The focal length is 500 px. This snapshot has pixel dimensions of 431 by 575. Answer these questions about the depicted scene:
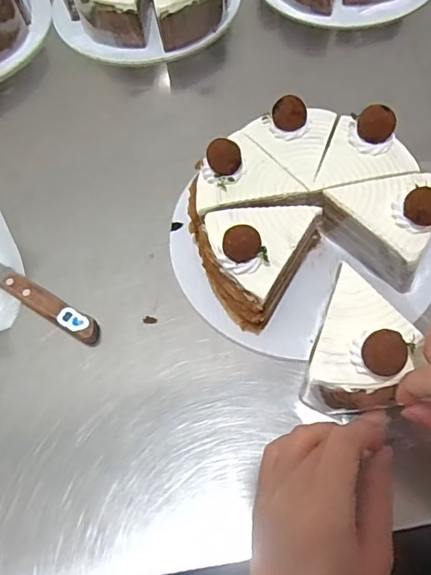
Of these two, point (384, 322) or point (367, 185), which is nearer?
point (384, 322)

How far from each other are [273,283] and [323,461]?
0.112 metres

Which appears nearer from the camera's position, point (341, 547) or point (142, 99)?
point (341, 547)

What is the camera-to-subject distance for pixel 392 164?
35.2 cm

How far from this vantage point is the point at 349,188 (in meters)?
0.345

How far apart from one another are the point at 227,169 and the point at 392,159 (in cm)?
12.1

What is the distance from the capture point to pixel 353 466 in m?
0.263

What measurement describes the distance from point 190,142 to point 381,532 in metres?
0.389

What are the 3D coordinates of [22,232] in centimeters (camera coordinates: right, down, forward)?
(-16.2, -4.6, 41.9)

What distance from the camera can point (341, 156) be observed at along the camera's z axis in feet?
1.179

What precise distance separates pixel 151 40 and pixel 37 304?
305mm

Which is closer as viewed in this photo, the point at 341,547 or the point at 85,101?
the point at 341,547

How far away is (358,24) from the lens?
506 millimetres

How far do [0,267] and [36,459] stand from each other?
150 mm

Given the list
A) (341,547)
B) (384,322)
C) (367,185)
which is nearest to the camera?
(341,547)

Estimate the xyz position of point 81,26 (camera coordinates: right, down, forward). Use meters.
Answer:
(-0.144, -0.281, 0.525)

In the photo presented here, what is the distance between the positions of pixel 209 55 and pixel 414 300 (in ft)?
1.151

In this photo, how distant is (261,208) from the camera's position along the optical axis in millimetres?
347

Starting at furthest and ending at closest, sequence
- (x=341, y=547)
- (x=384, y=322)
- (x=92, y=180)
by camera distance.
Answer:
(x=92, y=180), (x=384, y=322), (x=341, y=547)

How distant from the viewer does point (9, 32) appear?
50.9 cm

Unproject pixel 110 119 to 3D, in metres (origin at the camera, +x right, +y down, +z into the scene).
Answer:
(-0.109, -0.174, 0.509)

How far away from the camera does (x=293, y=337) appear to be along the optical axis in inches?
13.92

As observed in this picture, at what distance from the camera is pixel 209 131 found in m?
0.517
